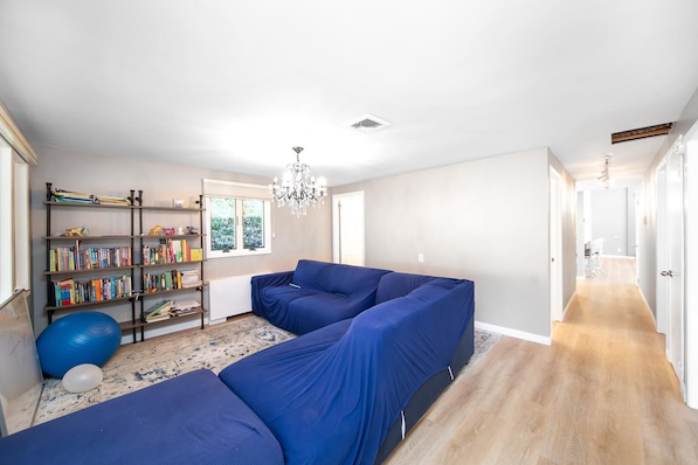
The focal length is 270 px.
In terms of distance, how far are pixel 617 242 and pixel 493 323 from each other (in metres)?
11.1

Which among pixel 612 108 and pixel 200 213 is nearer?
pixel 612 108

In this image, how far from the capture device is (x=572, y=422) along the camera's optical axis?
185 cm

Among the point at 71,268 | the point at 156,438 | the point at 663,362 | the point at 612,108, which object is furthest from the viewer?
the point at 71,268

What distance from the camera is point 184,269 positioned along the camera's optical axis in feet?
13.3

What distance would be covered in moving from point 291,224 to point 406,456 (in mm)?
4252

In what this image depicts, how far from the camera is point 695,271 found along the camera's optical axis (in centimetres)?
186

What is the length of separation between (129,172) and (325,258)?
3577 mm

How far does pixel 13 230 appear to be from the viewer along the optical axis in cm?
245

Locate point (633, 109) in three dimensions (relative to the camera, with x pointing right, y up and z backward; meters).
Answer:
(2.40, 1.04, -2.18)

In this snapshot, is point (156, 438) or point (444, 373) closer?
point (156, 438)

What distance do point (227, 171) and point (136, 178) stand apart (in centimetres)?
117

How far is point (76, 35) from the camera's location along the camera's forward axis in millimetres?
1409

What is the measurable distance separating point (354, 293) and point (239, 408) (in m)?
2.36

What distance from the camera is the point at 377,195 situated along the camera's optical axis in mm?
5055

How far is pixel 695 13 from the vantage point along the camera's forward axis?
4.00 ft

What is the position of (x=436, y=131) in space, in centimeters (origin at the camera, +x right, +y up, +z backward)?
(89, 102, -269)

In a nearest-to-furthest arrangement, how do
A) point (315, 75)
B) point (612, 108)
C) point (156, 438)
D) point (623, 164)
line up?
point (156, 438), point (315, 75), point (612, 108), point (623, 164)

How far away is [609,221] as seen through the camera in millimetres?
10355

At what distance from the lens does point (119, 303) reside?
3.51 meters

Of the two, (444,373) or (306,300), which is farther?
(306,300)

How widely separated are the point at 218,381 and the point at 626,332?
4782mm

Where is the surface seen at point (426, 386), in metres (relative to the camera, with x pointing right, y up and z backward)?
(0.58, -1.15, -1.95)
